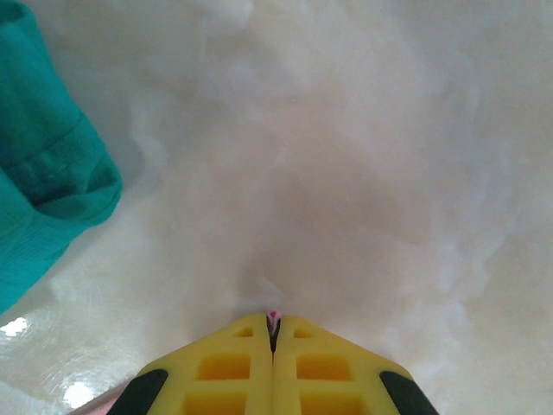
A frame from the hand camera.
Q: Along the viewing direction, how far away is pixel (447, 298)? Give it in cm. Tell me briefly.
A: 10.4 cm.
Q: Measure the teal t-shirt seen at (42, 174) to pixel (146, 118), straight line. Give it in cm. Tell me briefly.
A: About 2.8 cm.
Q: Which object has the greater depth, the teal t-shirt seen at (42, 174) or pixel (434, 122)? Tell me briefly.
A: Pixel (434, 122) lies farther out.
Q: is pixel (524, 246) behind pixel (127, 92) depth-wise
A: Yes
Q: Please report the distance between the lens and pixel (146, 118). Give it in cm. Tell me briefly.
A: Close to 8.6 cm.
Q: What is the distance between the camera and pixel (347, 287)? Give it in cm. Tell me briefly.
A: Pixel (347, 287) sits about 9.9 cm away.
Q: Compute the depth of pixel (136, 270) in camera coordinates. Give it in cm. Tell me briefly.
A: It's 9.0 cm away.
